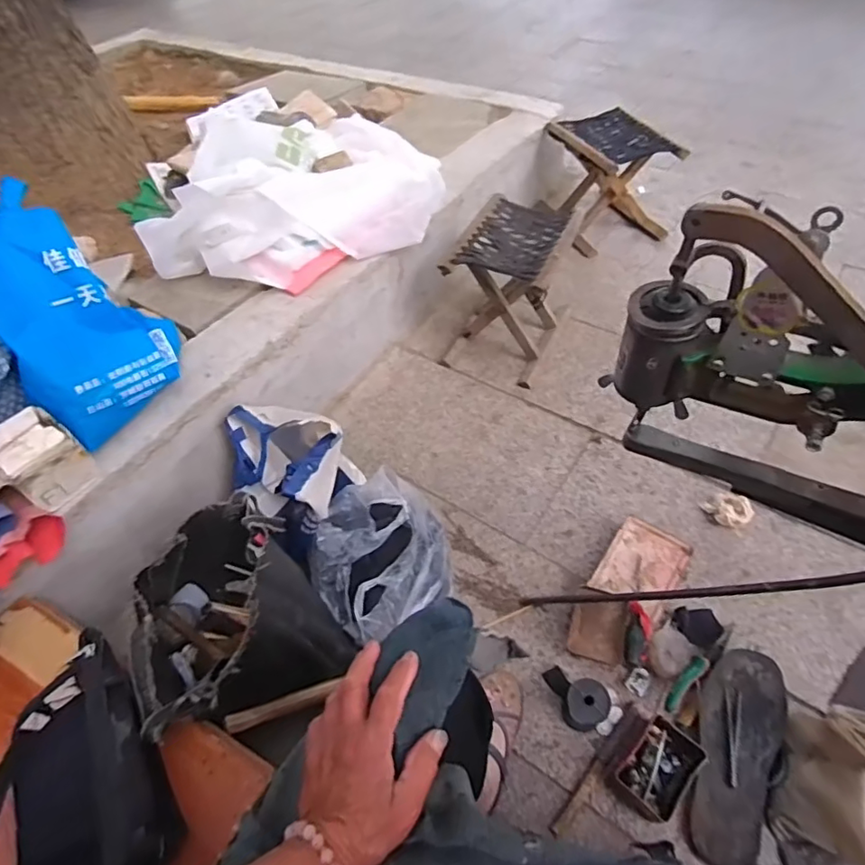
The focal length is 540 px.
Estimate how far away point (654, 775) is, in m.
0.76
